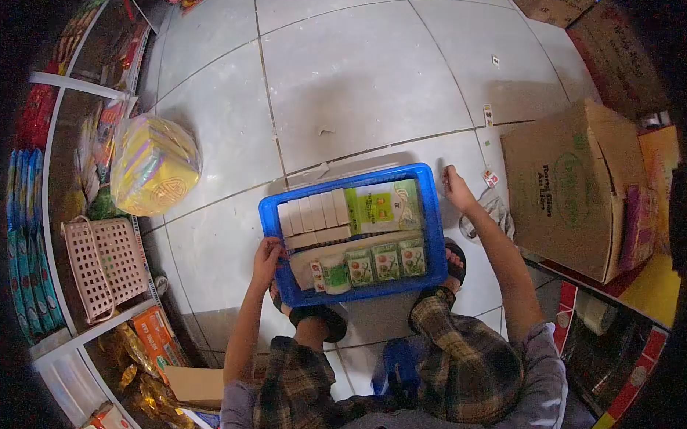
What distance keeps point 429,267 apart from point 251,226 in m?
0.461

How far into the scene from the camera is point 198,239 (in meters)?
0.596

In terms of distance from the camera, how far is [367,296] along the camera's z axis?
0.500 m

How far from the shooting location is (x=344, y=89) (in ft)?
1.680

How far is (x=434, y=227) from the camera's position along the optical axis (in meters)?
0.436

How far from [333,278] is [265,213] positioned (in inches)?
8.25

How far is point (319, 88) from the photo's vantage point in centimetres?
51.6

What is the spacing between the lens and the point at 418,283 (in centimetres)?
46.8

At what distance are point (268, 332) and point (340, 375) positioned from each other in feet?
0.869

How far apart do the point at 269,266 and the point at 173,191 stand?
38.6 cm

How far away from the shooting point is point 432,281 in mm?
458

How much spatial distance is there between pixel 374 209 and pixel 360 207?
0.110 ft

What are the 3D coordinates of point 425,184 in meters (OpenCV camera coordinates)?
(0.164, -0.061, 0.429)

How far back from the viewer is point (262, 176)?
0.559 meters

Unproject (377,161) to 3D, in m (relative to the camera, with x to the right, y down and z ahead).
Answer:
(0.079, -0.126, 0.518)

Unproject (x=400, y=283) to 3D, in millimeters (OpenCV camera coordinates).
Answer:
(127, 156, 479)

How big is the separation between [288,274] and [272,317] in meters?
0.191

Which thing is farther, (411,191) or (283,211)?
(283,211)

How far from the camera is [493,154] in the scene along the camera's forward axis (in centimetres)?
47.3
